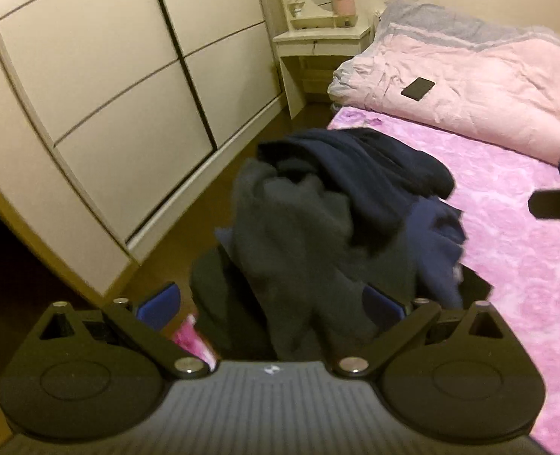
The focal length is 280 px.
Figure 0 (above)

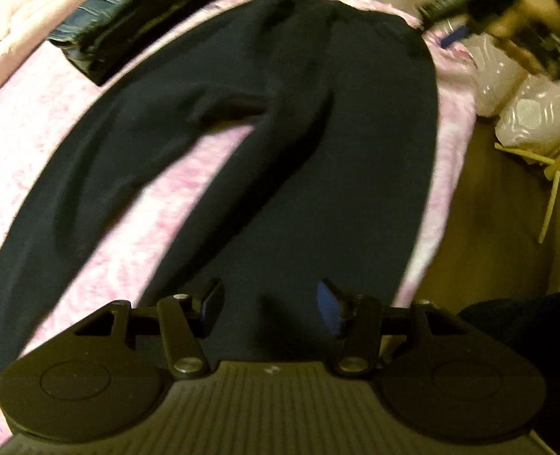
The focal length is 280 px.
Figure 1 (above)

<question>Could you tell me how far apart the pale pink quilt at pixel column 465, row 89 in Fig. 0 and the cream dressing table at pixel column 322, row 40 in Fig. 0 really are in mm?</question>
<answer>1262mm</answer>
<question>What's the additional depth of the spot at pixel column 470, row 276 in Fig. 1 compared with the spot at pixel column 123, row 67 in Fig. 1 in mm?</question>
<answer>492mm</answer>
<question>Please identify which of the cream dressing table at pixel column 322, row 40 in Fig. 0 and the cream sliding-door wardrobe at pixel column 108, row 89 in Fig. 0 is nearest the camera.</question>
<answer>the cream sliding-door wardrobe</answer>
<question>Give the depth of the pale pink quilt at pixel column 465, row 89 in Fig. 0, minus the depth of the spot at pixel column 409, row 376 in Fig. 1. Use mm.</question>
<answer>772mm</answer>
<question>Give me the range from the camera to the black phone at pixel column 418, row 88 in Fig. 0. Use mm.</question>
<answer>898mm</answer>
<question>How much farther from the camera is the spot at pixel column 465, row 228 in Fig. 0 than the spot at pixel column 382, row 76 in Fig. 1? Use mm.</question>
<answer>306mm</answer>
